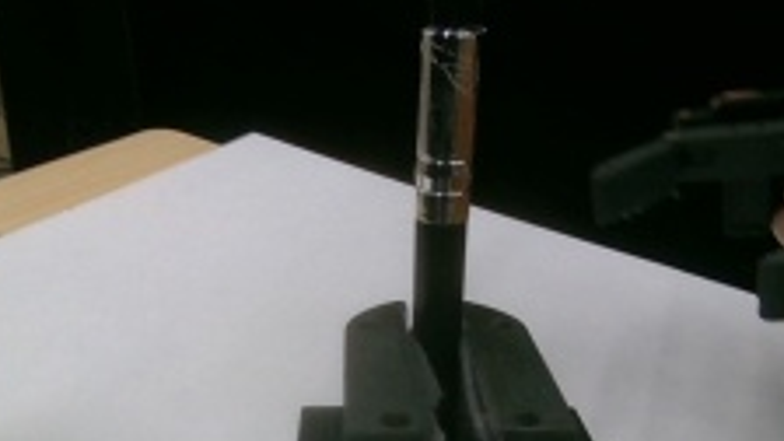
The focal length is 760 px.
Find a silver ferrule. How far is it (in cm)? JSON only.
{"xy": [446, 75], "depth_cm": 8.7}
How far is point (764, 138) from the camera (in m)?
0.302
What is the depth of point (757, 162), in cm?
30.5
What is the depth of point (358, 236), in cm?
50.6
